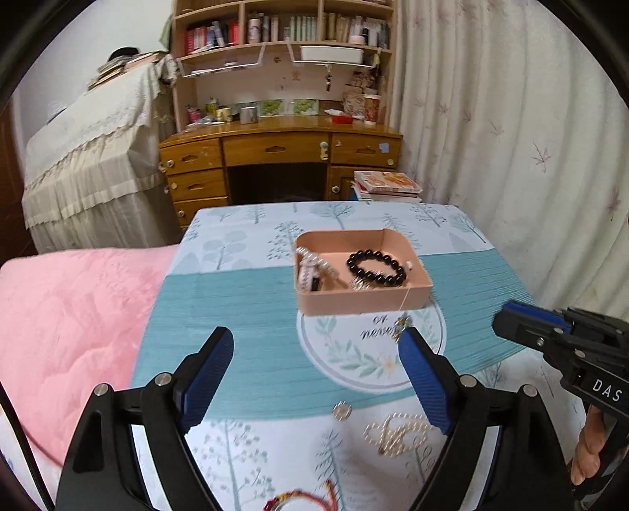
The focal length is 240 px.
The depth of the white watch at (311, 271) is 296mm.
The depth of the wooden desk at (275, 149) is 1006mm.
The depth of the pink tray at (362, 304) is 301mm.
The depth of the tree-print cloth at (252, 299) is 331mm.
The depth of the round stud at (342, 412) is 217mm.
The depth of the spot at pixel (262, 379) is 246mm.
